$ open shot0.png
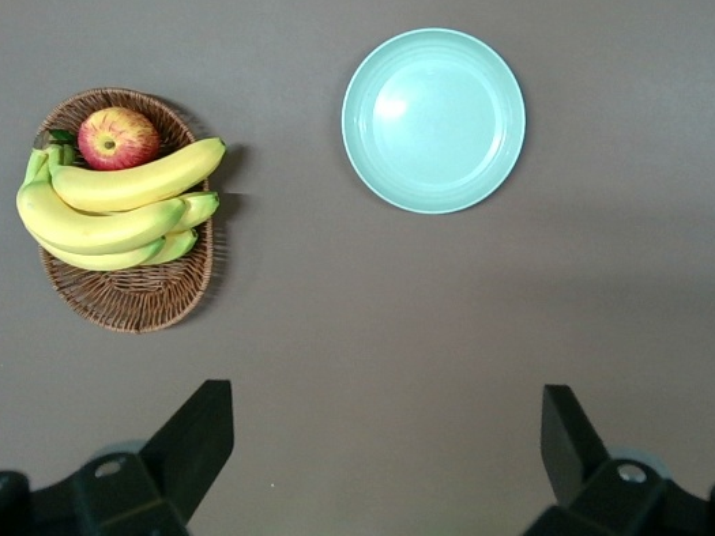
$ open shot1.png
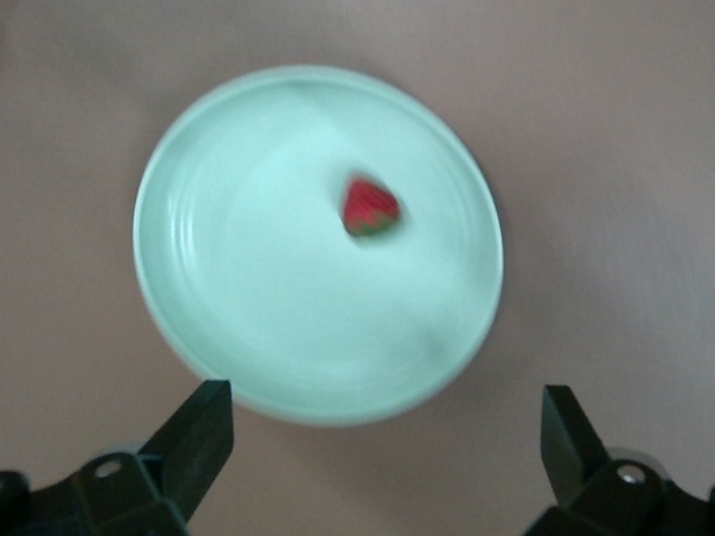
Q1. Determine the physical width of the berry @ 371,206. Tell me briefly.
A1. About 31 millimeters across.

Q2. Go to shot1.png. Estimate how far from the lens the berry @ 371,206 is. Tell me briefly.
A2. Approximately 281 millimeters.

